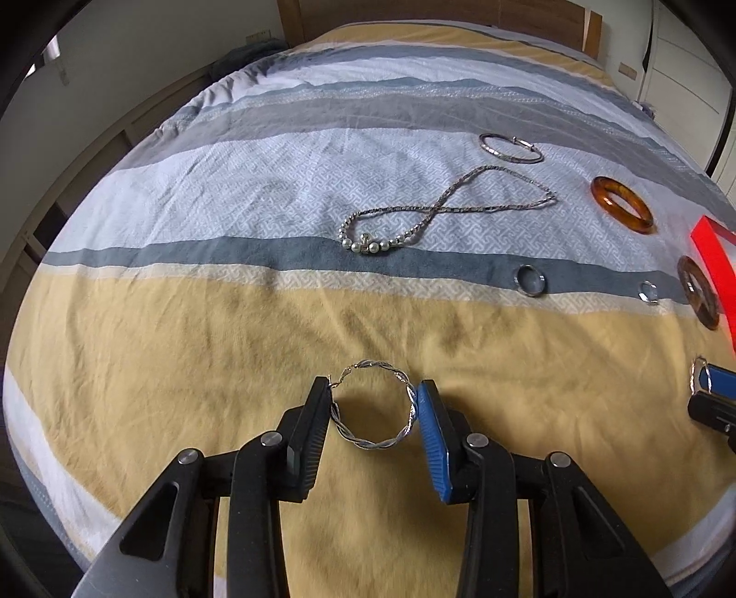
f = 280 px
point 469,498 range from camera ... 2.5 inches
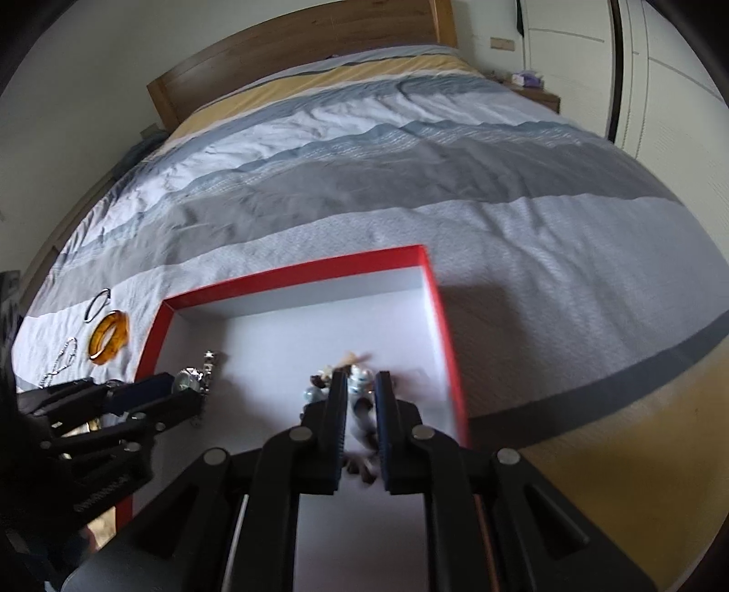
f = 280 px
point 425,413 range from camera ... 5.4 inches
